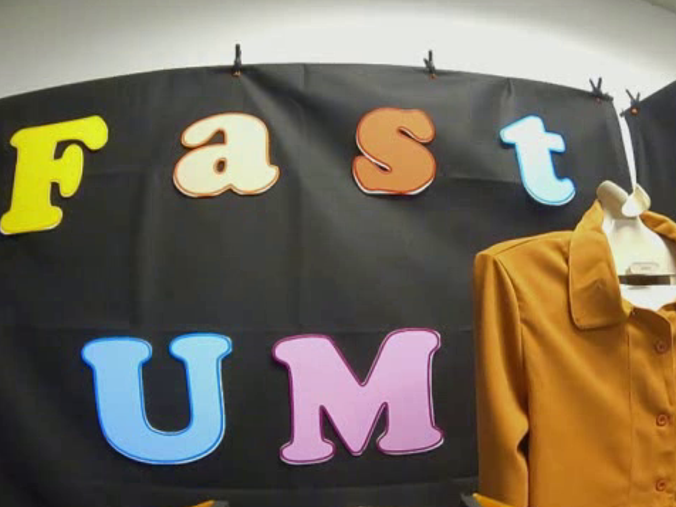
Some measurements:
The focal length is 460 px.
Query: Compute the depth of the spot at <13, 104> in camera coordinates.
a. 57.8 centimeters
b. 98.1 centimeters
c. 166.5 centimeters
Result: b
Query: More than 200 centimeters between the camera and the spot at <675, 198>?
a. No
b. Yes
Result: a
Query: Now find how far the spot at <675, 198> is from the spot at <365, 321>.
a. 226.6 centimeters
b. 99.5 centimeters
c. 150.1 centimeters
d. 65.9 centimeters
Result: b
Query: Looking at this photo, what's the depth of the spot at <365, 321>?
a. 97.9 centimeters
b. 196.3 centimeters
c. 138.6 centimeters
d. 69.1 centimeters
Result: a
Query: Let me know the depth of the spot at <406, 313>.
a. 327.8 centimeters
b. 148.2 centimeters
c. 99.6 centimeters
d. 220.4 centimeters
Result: c
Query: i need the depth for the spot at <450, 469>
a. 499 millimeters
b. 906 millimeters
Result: b
